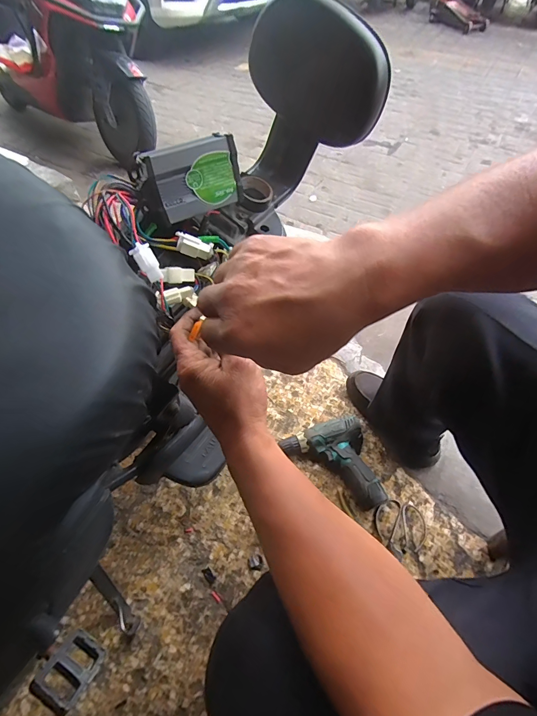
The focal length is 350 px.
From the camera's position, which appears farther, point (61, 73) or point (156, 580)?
point (61, 73)

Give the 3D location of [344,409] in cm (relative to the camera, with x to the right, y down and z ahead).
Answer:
(18.2, 12.2, 84.4)

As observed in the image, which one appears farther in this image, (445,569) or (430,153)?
(430,153)

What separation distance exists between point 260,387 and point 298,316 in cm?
11.2

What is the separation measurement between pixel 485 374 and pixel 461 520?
0.443 metres

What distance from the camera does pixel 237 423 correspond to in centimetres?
29.3

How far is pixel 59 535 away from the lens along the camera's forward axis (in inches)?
18.20

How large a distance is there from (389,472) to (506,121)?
2.240 meters

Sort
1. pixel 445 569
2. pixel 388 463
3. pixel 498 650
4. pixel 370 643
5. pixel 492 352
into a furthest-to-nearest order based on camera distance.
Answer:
pixel 388 463 > pixel 445 569 > pixel 492 352 > pixel 498 650 > pixel 370 643

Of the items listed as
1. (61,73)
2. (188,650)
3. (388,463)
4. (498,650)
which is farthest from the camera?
(61,73)

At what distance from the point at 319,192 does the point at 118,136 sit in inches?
39.58

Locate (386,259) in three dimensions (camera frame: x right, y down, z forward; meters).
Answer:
(0.067, -0.056, 0.202)

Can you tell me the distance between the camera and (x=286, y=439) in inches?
30.23

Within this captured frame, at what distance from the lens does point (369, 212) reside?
1539 mm

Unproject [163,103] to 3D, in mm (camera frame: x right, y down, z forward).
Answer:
(-672, -1631, 2269)

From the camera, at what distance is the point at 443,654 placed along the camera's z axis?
20.4 cm

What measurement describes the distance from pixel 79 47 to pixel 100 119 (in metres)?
0.265

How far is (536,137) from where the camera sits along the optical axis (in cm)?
184.6

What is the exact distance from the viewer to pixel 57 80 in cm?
161.0

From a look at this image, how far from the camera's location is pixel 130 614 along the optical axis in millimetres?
606

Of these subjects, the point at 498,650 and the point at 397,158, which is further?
the point at 397,158

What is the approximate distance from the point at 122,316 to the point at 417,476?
2.426 ft

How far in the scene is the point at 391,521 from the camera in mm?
696
